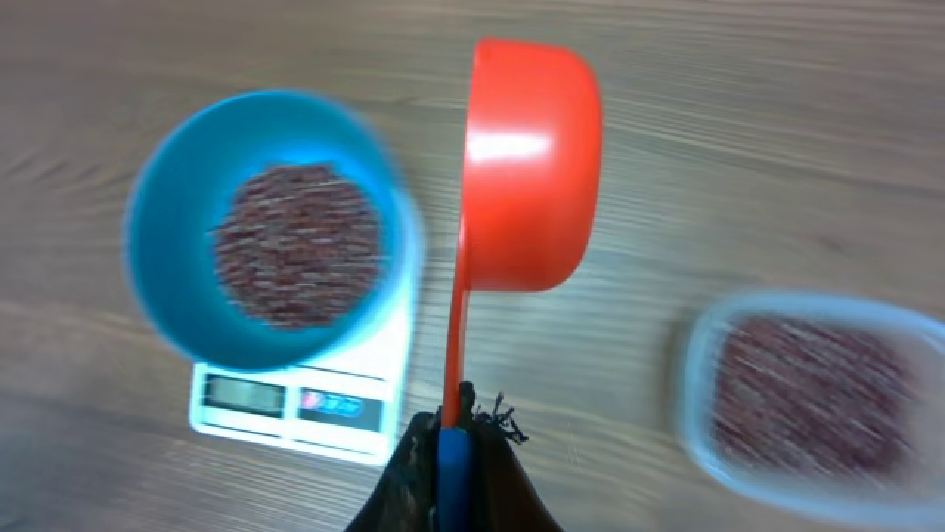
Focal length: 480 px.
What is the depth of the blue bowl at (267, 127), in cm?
28.5
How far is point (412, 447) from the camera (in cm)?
7.5
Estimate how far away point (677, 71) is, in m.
0.374
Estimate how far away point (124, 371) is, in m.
0.377
